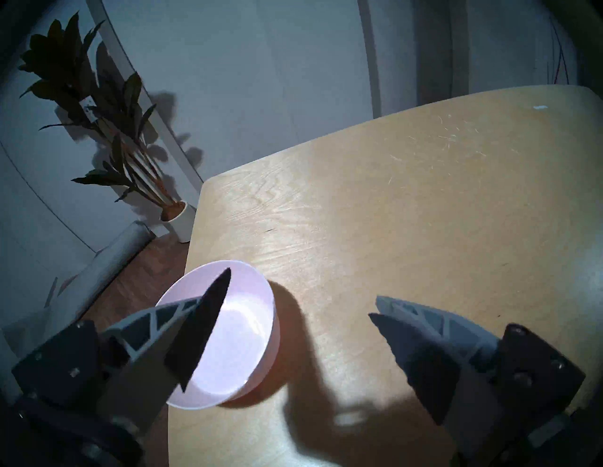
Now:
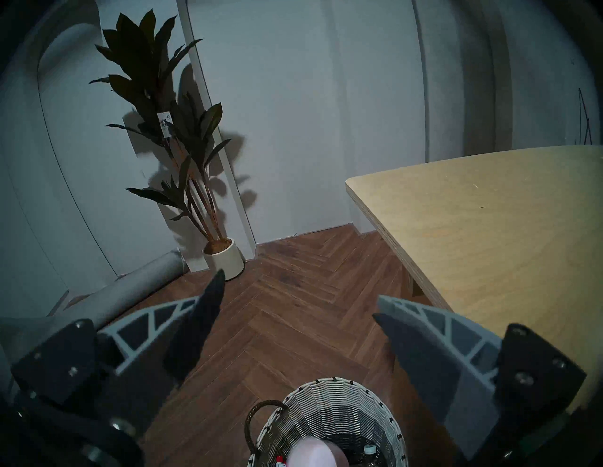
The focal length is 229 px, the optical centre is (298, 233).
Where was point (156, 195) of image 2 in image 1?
[98, 178]
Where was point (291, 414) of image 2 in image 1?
hidden
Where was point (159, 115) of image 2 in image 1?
[81, 103]
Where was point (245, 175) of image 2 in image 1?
[185, 133]
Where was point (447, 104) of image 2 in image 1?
[394, 26]
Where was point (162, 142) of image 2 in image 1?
[92, 126]
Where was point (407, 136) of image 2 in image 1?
[347, 68]
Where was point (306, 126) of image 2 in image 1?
[237, 71]
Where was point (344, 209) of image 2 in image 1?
hidden
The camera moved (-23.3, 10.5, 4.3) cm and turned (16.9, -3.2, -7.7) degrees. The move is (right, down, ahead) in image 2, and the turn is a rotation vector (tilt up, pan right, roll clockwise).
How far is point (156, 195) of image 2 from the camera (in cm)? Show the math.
Same point in image 1: (98, 178)
Lens distortion: too large to triangulate
Estimated depth ≈ 115.7 cm
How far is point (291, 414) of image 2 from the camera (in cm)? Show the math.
Same point in image 1: hidden, so can't triangulate
Estimated depth ≈ 48.7 cm
